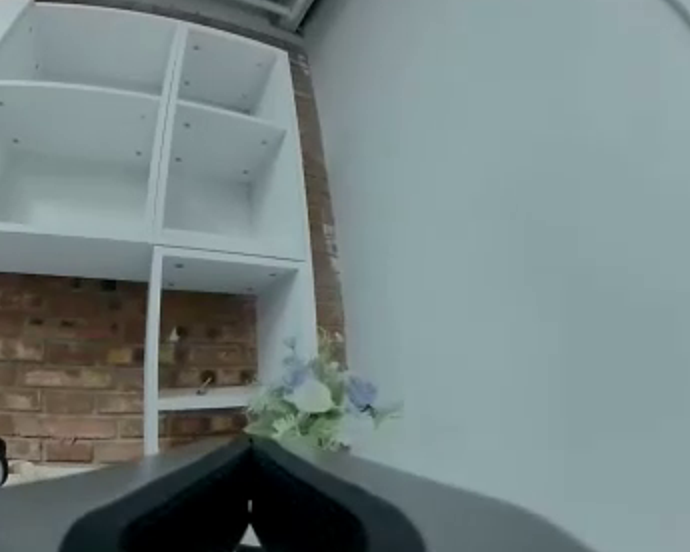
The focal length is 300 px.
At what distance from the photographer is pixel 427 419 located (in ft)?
2.272

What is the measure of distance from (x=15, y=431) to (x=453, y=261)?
105.1cm

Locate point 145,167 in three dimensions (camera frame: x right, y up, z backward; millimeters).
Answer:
(-491, 292, -631)

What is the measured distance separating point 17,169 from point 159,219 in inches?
19.39

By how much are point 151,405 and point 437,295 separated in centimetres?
62.5

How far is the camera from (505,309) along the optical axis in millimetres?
583

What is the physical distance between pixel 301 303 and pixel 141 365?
41.5cm

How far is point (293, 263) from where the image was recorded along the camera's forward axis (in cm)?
56.2

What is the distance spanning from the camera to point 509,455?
0.515 metres

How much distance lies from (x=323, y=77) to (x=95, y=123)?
1.005m

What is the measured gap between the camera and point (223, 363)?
70.2 centimetres

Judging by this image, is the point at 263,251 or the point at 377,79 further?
the point at 377,79

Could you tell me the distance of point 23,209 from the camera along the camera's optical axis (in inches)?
16.65

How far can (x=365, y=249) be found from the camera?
93.4 centimetres

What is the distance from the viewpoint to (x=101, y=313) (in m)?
0.538

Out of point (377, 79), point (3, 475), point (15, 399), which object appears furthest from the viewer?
point (377, 79)

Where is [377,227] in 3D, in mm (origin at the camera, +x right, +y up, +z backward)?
(95, 142, -901)

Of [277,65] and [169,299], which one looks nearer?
[169,299]

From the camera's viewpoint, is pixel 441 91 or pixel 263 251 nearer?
pixel 263 251

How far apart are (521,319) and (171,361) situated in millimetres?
750

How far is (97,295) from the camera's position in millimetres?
542

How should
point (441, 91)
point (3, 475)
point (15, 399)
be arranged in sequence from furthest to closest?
point (441, 91)
point (15, 399)
point (3, 475)

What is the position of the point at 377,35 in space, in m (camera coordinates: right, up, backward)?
(0.157, 0.816, -0.919)
